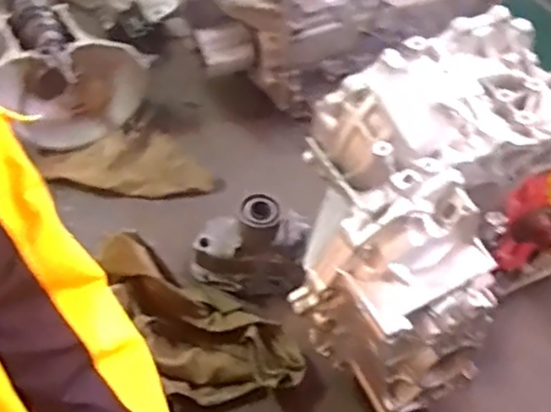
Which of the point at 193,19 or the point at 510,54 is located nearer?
the point at 510,54

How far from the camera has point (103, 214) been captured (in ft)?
3.707

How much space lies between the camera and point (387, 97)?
75.8cm

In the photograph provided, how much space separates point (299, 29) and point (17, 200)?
67.2 centimetres

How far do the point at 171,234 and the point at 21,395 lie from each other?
49.2 cm

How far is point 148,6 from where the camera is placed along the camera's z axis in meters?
1.277

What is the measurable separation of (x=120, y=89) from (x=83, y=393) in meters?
0.780

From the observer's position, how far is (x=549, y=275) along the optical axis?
3.457ft

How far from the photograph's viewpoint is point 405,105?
2.443 ft

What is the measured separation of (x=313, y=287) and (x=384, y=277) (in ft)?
0.270

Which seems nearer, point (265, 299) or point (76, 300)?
point (76, 300)

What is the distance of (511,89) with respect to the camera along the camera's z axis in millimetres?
792

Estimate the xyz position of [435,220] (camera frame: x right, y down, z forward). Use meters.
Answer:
(0.170, 0.016, 0.698)

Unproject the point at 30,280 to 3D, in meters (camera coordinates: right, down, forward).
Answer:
(-0.227, 0.069, 0.610)

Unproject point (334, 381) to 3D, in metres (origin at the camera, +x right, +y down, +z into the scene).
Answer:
(0.084, 0.251, 0.940)

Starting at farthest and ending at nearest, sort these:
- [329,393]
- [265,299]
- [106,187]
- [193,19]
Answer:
[193,19], [106,187], [265,299], [329,393]

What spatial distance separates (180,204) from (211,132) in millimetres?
192

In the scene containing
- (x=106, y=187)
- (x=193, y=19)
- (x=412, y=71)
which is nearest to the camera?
(x=412, y=71)

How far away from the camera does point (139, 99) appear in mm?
1307

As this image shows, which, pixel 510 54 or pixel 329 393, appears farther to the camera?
pixel 329 393

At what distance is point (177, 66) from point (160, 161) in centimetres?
24.8

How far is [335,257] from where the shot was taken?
723mm

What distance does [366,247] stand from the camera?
0.705 metres
